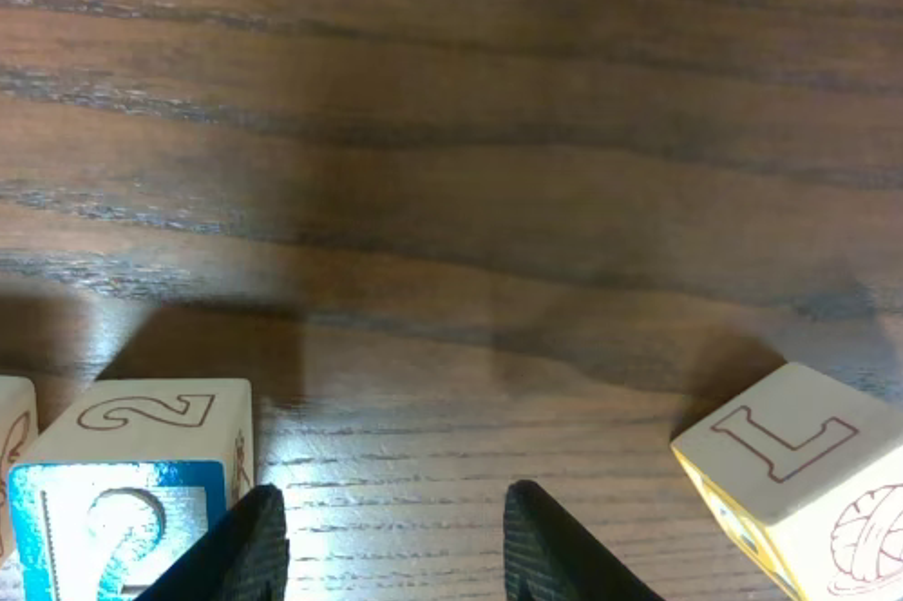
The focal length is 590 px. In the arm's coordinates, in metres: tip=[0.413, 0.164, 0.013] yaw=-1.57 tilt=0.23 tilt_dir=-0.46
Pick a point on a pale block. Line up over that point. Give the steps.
Pale block: at (817, 467)
Where the gripper would land: (374, 460)
Offset right in the image ≈ 0.073 m
Offset up in the image ≈ 0.008 m
Image right, in the arm's axes = (cos(yaw), sin(yaw)) = (cos(-1.57), sin(-1.57)) = (0.001, -1.000)
Image up, in the arm's axes = (-sin(yaw), cos(yaw)) = (1.000, 0.001)
Move = offset right * image right + offset up * image up = 0.073 * (0.001, -1.000) + 0.008 * (1.000, 0.001) = (0.008, -0.073) m
New position = tip + move = (0.413, 0.164) + (0.008, -0.073) = (0.421, 0.091) m
Distance to move = sqrt(0.008^2 + (-0.073)^2) = 0.073 m
Lined up to begin with (within 0.02 m)? 0.073 >= 0.02, so no
